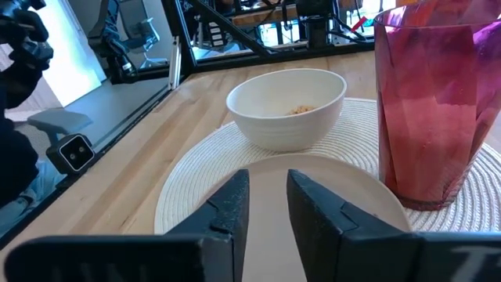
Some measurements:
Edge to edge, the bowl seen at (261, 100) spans 4.8 inches.
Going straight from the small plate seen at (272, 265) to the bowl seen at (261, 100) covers 9.5 inches.
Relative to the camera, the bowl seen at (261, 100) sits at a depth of 15.1 inches.
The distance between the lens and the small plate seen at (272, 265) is 8.1 inches.
